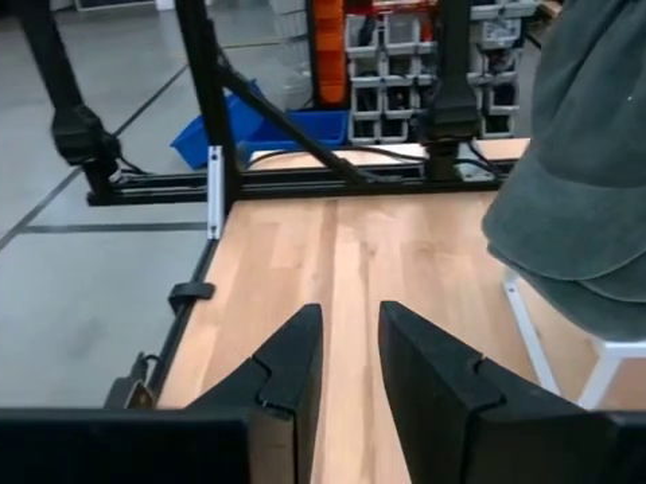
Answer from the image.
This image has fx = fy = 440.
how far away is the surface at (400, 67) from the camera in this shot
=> approx. 2.185 meters
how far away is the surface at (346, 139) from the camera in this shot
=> approx. 2.394 meters
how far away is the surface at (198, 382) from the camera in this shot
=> approx. 0.479 meters
